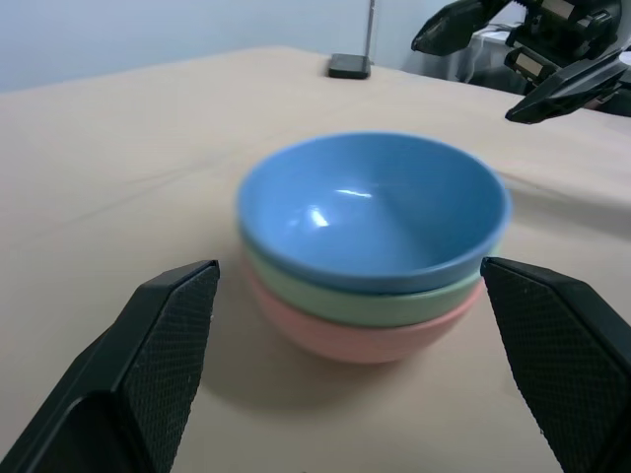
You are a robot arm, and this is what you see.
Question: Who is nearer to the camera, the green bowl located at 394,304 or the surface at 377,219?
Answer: green bowl located at 394,304

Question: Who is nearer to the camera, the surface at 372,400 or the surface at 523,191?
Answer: surface at 372,400

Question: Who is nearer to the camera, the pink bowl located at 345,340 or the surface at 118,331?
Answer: surface at 118,331

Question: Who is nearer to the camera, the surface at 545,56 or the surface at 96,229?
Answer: surface at 545,56

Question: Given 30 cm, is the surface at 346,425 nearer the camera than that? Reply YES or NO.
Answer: YES.

